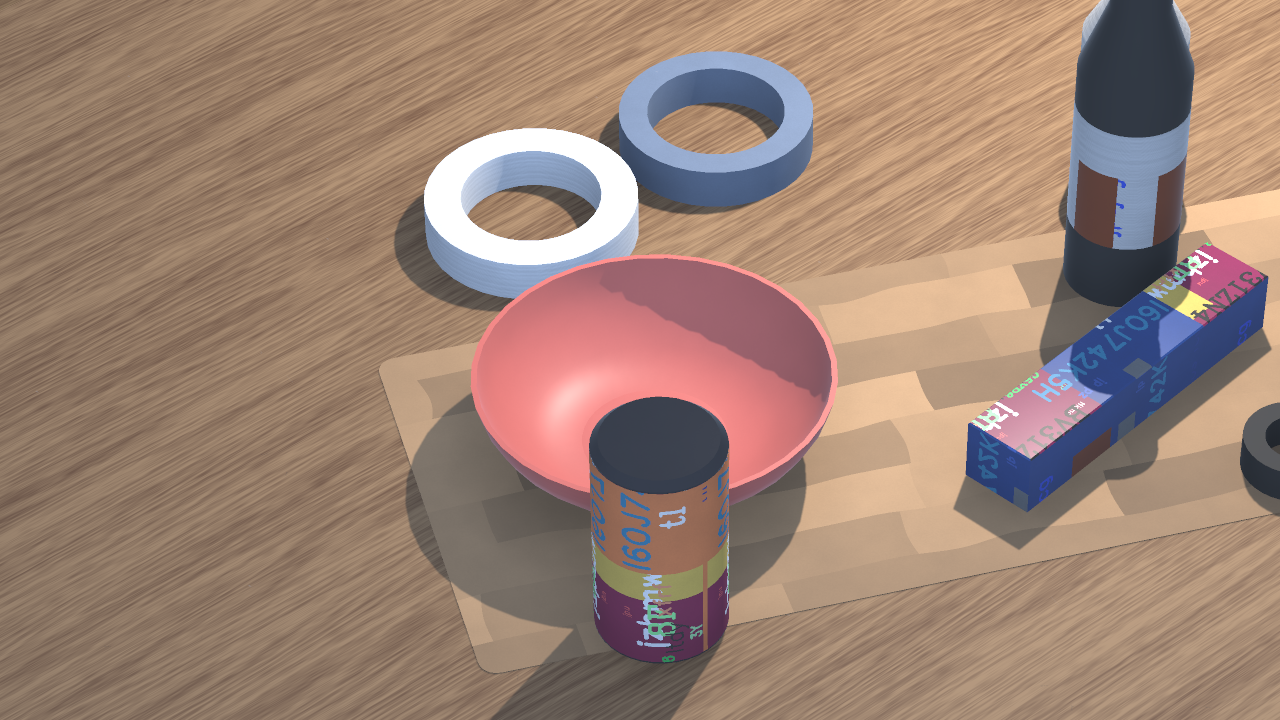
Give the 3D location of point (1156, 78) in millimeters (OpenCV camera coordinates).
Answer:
(262, -143, 2131)

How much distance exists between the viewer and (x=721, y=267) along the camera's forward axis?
85.87 inches

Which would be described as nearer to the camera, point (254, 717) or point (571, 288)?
point (254, 717)

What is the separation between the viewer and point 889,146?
2.331m

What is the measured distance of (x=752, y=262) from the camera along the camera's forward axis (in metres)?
2.259

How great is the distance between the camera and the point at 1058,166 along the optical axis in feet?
7.599

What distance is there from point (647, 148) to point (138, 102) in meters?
0.298

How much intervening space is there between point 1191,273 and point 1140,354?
7.1cm

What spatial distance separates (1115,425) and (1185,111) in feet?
0.545

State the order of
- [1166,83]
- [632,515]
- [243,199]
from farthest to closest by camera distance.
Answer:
[243,199] → [1166,83] → [632,515]

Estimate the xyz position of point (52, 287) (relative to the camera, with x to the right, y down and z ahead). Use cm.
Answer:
(-31.5, -3.9, 225.2)

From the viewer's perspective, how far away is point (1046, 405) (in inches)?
83.32

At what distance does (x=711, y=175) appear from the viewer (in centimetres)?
228.0

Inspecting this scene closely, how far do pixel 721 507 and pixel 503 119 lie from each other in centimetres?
43.7

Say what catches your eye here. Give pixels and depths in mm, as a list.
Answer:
- bowl (653, 349): 2191 mm
- can (660, 529): 1971 mm

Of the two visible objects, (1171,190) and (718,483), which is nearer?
(718,483)

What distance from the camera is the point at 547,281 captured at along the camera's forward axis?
2.174m

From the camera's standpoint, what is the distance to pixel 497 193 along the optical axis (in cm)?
230.6
